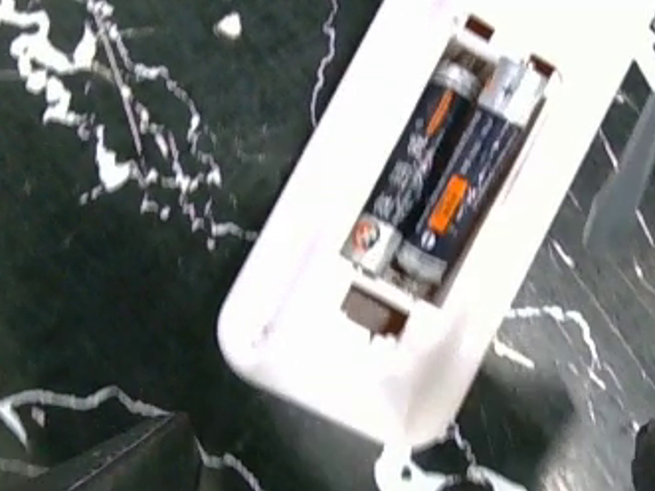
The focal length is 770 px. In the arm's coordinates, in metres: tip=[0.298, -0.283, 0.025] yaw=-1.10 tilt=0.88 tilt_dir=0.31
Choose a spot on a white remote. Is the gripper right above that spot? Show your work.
White remote: pixel (436, 236)
Spot straight below the gripper: (394, 430)
Offset right in the image ≈ 0.003 m
Offset up in the image ≈ 0.038 m
Image right, in the arm's axes = (cos(yaw), sin(yaw)) = (cos(-1.10), sin(-1.10)) = (0.454, -0.891)
Image up, in the arm's axes = (-sin(yaw), cos(yaw)) = (0.891, 0.454)
Move = offset right · image right + offset up · image up = 0.003 · (0.454, -0.891) + 0.038 · (0.891, 0.454) = (0.035, 0.015) m
Goal = tip + move = (0.298, -0.283) + (0.035, 0.015) = (0.333, -0.268) m
Length of the move = √(0.035² + 0.015²) = 0.038 m
Lined up (within 0.02 m)? 0.038 ≥ 0.02, so no
